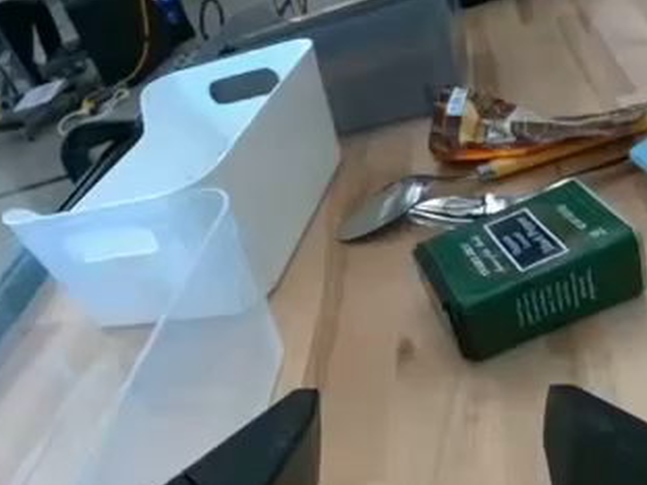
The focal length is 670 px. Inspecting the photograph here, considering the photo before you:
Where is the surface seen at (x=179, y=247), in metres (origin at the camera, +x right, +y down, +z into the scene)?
(-0.069, 0.003, 0.331)

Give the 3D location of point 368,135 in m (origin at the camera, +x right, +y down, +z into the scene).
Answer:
(0.034, -0.078, 0.503)

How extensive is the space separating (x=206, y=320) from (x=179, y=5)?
5307mm

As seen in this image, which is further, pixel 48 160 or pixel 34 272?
pixel 48 160

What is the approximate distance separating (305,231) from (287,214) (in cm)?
2.7

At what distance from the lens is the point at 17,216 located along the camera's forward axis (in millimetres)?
365

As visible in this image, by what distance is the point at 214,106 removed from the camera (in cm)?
52.2

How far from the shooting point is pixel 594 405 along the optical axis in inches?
3.61

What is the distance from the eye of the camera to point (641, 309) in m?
0.26

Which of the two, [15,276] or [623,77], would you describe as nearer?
[623,77]

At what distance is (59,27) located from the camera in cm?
516.7

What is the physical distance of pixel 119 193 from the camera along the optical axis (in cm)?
45.0

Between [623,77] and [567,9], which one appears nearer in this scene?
[623,77]

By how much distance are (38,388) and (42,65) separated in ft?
17.38

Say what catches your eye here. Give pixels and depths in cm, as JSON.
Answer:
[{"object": "green box", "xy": [527, 272], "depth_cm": 25.9}]

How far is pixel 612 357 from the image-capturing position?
248mm

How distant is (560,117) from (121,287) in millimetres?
270

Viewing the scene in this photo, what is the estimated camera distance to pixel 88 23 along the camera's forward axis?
474.5 centimetres
